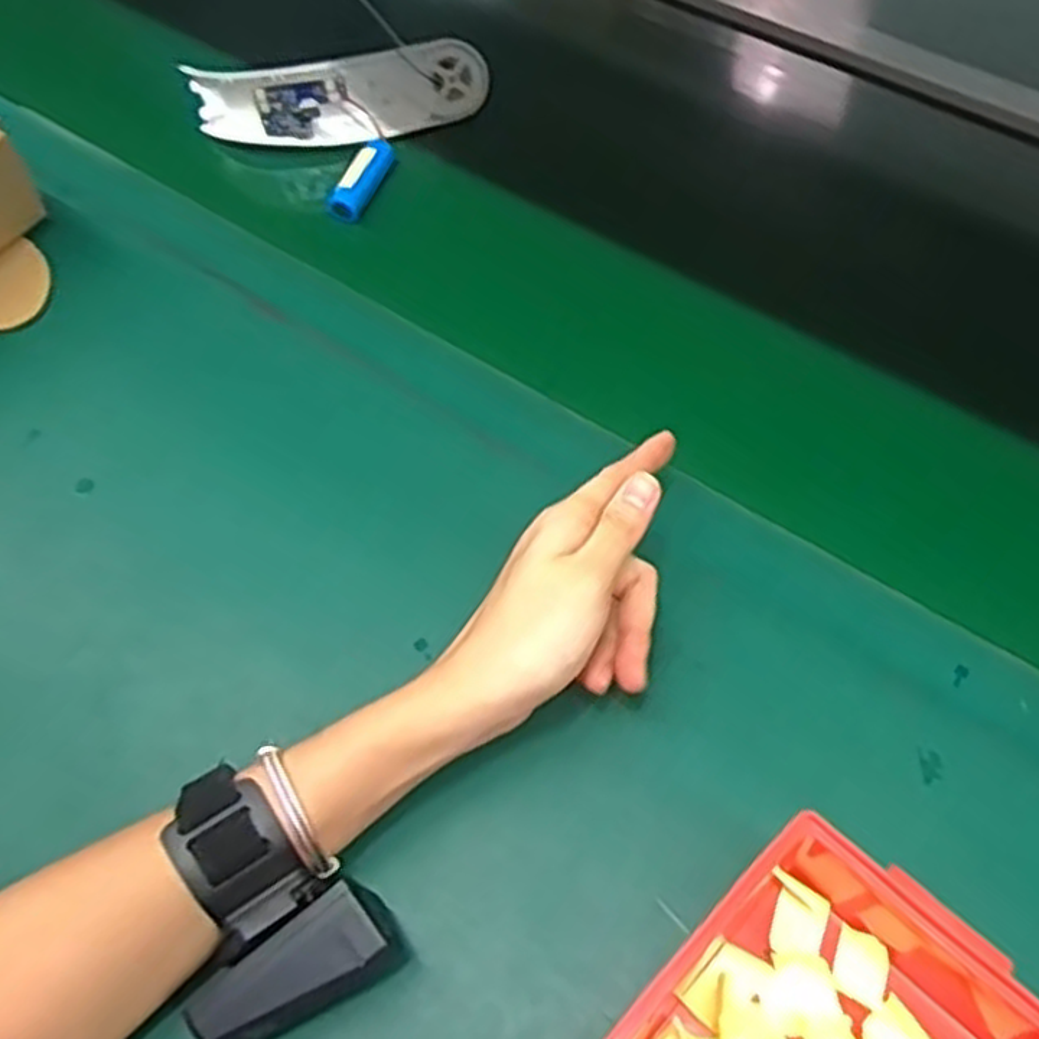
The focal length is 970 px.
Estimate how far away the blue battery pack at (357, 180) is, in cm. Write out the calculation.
Opposite edges: (386, 140), (338, 217)
Actual size ~ 5.9 cm
Size in pixels = sqrt((386 - 338)**2 + (217 - 140)**2) = 91 px
Depth = focal length * actual size / size in pixels = 970 * 5.9 / 91 = 62.9 cm
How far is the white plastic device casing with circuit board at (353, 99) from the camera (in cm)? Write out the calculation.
Opposite edges: (197, 112), (490, 82)
Actual size ~ 20.1 cm
Size in pixels = sqrt((490 - 197)**2 + (112 - 82)**2) = 295 px
Depth = focal length * actual size / size in pixels = 970 * 20.1 / 295 = 66.1 cm
